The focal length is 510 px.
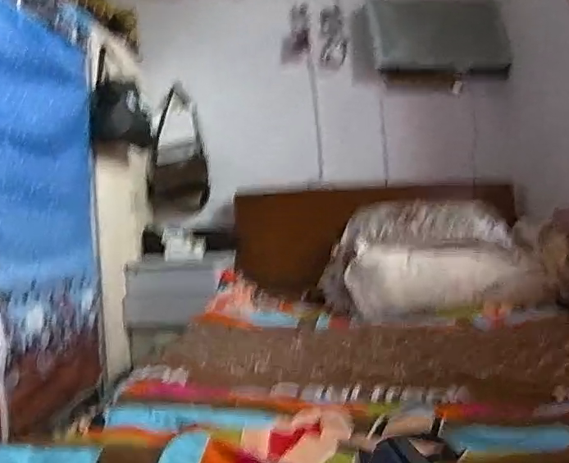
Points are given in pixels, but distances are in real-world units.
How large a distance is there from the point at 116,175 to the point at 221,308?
744 millimetres

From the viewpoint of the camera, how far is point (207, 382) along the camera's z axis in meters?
0.97

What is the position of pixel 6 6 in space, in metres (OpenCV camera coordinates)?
(-0.781, -0.712, 1.252)

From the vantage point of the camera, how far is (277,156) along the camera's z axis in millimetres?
2542

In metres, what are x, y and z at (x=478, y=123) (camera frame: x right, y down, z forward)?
(1.024, -0.563, 2.445)

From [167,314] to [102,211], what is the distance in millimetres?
512

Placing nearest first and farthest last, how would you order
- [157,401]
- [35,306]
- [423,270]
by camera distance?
[157,401] < [35,306] < [423,270]

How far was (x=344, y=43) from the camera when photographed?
99.03 inches

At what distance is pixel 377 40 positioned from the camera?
94.95 inches

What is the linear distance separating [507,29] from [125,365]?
249.2cm

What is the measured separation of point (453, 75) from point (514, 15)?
48.5 centimetres

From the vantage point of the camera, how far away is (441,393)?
3.008 ft

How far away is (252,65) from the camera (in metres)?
2.56

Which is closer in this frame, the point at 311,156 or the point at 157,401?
the point at 157,401

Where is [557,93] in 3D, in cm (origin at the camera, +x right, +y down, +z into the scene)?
(119.3, -60.0, 187.4)

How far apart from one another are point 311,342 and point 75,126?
1092mm

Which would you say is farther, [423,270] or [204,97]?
[204,97]

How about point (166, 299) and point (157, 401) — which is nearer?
point (157, 401)

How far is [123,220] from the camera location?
83.78 inches

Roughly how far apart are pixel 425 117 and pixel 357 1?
70.9cm

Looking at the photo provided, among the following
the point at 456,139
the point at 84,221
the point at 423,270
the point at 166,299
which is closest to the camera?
the point at 84,221

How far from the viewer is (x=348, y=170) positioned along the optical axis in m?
2.51

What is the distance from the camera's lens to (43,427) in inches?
49.70
